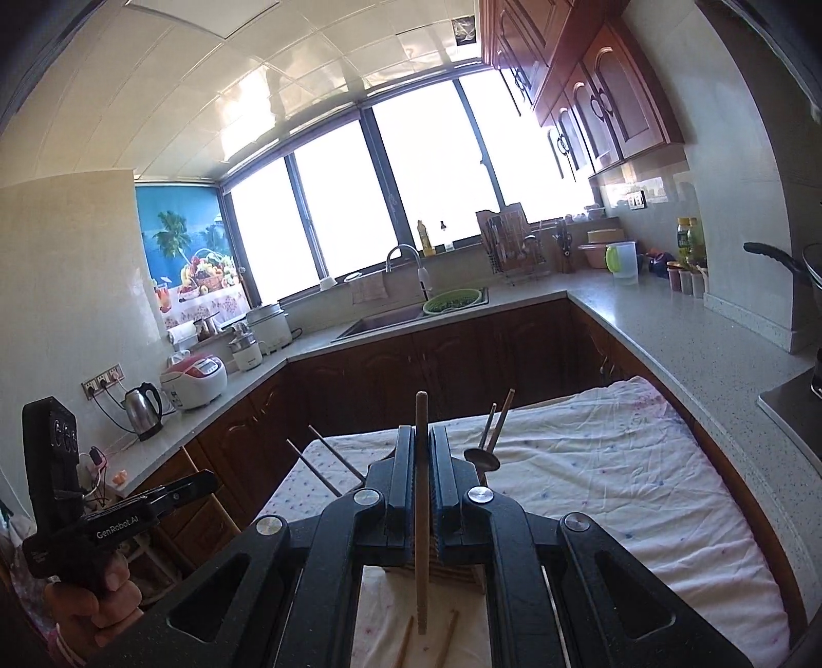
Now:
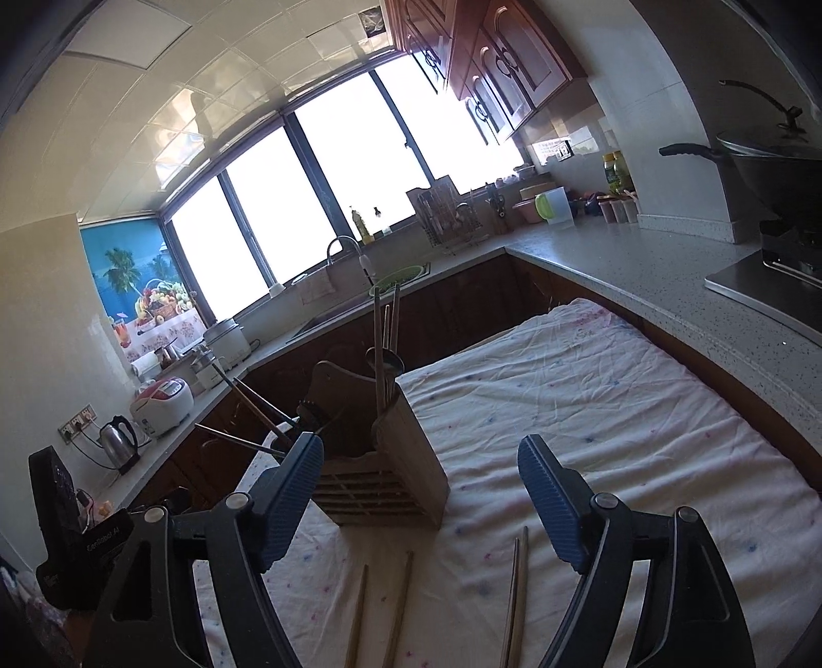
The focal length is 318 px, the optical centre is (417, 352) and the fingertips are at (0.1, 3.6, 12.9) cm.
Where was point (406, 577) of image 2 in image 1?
[449, 634]
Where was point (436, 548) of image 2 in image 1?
[481, 612]
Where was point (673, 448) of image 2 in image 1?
[694, 559]
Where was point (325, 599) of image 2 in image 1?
[367, 640]
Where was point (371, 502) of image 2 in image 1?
[422, 556]
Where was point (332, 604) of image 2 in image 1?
[373, 646]
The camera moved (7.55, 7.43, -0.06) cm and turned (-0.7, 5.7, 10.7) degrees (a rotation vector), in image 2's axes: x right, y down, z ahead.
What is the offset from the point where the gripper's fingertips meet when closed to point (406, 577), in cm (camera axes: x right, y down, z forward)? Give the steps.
Match in image 1: (449, 634)
Lens distortion: too large to triangulate
Depth by eye: about 24.5 cm
Right of the camera: about -1.1 cm
Down from the camera: about 21.2 cm
Offset = (right, down, depth) - fingertips = (-1.1, 21.2, 24.5) - (0.1, 3.6, 12.9) = (-1.2, 17.6, 11.6) cm
Between the fingers? no
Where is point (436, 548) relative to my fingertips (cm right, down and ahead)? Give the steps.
Match in image 1: (481, 612)
Lens distortion: too large to triangulate
Depth by eye: about 26.7 cm
Right of the camera: about 1.9 cm
Down from the camera: about 19.1 cm
Offset = (right, down, depth) - fingertips = (1.9, 19.1, 26.7) - (0.1, 3.6, 12.9) = (1.8, 15.5, 13.8) cm
Between the fingers? no
